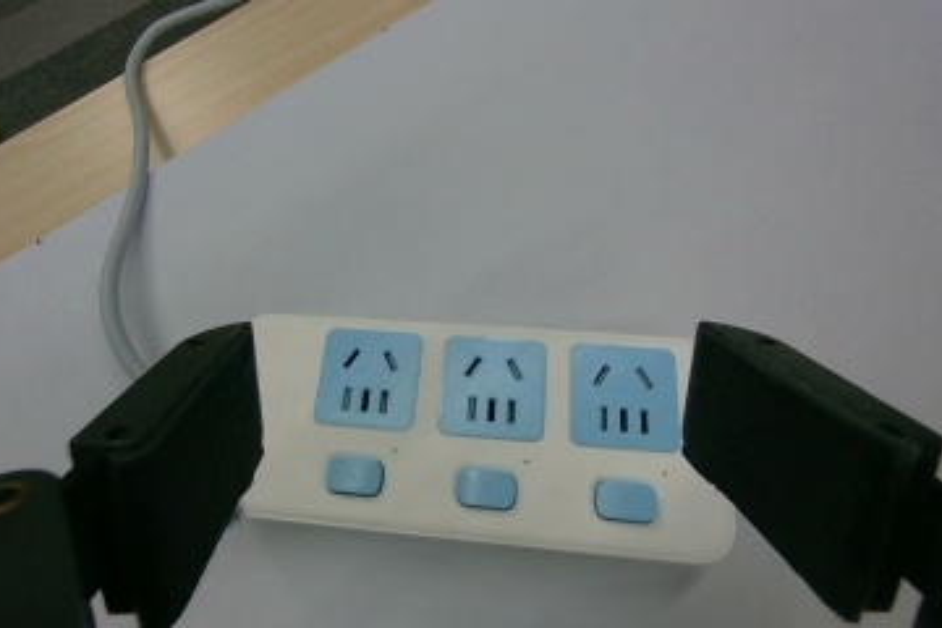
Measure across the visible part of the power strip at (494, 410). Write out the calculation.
True size ≈ 6.8 cm
Edge pixels: (487, 539), (500, 327)
Size in the image = √((500 − 487)² + (539 − 327)²) = 212 px
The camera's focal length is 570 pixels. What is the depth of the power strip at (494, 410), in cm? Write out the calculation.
Distance from the camera = focal length × true size ÷ size in the image = 570 × 6.8 ÷ 212 = 18.3 cm
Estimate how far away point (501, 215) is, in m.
0.250
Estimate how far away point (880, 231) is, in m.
0.235
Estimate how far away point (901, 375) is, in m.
0.211
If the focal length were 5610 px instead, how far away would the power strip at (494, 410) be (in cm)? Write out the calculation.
Distance from the camera = focal length × true size ÷ size in the image = 5610 × 6.8 ÷ 212 = 179.9 cm
